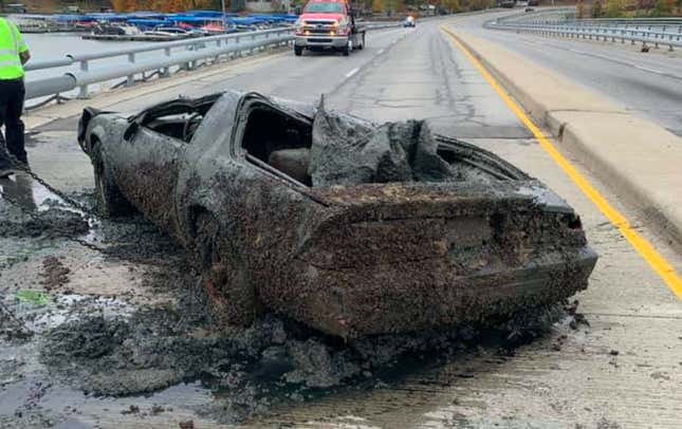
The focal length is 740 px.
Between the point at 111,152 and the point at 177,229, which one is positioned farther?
the point at 111,152

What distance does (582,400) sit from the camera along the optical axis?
12.3 ft

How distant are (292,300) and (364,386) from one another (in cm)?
58

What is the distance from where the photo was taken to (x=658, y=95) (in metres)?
18.2

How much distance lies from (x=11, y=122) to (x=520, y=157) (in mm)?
6523

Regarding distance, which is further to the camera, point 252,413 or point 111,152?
point 111,152

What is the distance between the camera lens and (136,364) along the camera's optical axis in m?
4.02

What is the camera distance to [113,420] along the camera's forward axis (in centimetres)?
352

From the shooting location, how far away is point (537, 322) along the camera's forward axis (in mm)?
4559

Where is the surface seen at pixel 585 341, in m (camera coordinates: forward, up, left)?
(4.40, -0.76, -1.46)

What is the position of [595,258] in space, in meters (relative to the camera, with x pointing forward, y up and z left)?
(4.30, -0.26, -1.49)

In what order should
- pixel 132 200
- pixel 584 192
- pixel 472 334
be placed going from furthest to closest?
pixel 584 192 → pixel 132 200 → pixel 472 334

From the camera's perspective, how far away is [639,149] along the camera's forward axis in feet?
31.7

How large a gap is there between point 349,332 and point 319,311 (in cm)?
19

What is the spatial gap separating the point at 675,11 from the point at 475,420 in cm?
7936

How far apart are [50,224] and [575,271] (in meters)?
4.67

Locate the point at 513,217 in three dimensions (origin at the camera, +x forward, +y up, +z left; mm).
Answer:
(3973, -14, -928)

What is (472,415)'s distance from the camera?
3.58 m

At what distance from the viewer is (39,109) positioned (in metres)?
15.0

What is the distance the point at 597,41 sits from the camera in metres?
53.6

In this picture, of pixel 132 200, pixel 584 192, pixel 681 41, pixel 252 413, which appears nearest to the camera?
pixel 252 413

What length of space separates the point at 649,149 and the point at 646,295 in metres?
5.08

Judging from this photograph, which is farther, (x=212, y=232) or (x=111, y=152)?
(x=111, y=152)
